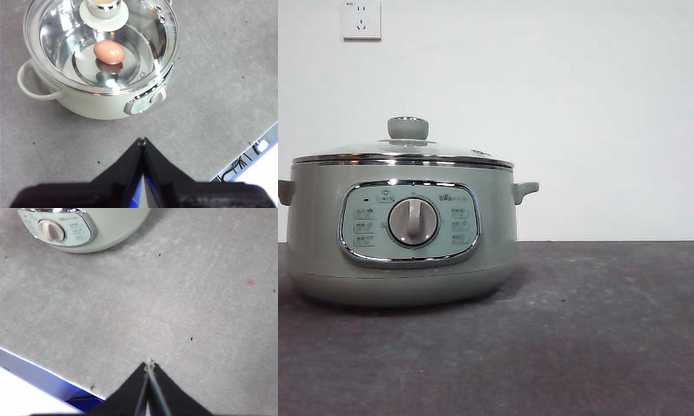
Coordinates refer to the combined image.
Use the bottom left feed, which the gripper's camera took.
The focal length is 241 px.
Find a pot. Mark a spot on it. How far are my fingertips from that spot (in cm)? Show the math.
Where the fingertips would meet: at (150, 367), depth ~ 13.4 cm
Pot: at (104, 220), depth ~ 36.3 cm
Forward = object depth - fingertip depth = 36.3 - 13.4 = 22.9 cm
Right of the fingertips ~ -6.9 cm
Down from the fingertips ~ -17.6 cm
Total distance = sqrt(forward**2 + right**2 + down**2) = sqrt(22.9**2 + (-6.9)**2 + (-17.6)**2) = 29.7 cm
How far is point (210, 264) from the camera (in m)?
0.404
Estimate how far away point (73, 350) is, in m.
0.376
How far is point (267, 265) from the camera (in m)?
0.389
